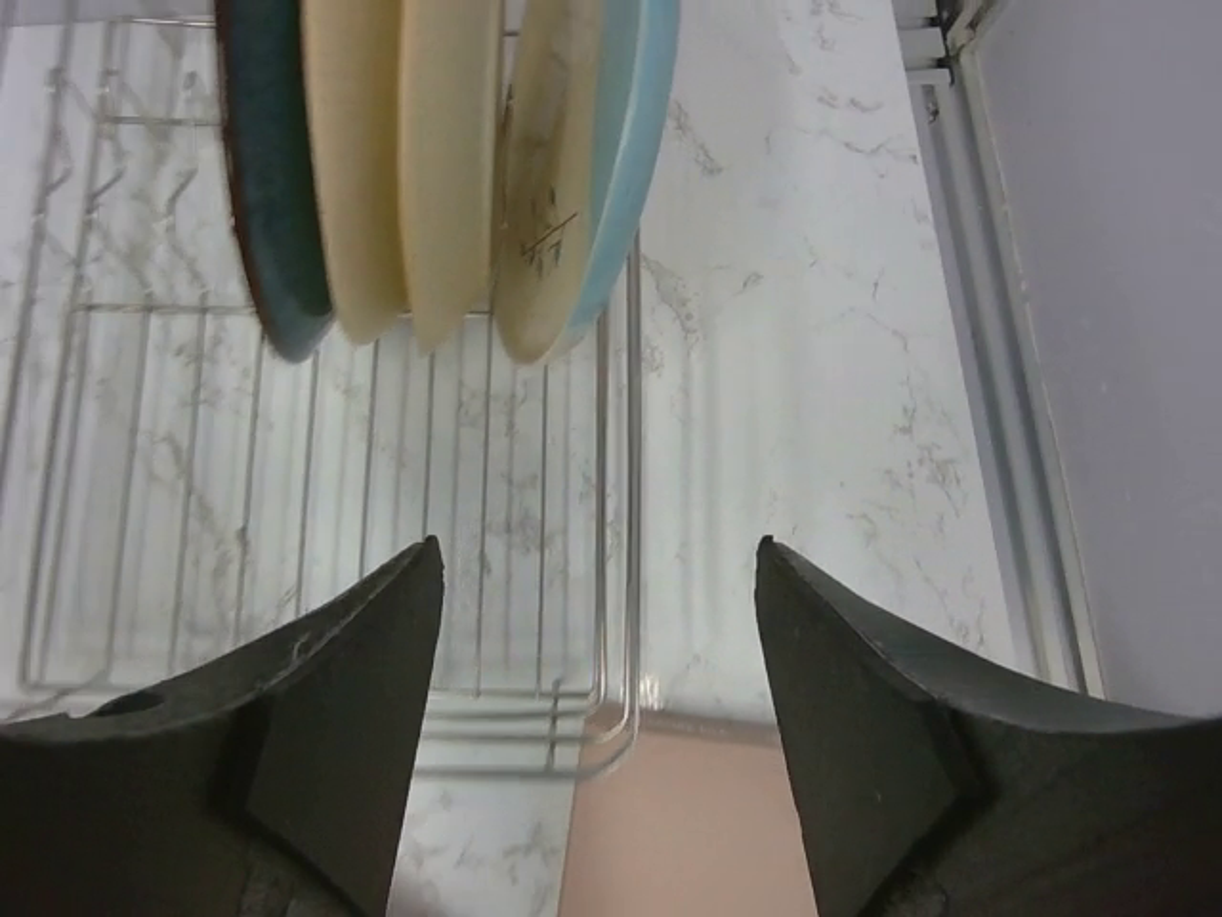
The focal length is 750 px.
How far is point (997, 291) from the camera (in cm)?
45.5
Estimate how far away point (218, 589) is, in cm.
38.9
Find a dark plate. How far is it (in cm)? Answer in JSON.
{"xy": [264, 128], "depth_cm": 22.4}
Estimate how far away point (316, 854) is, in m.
0.09
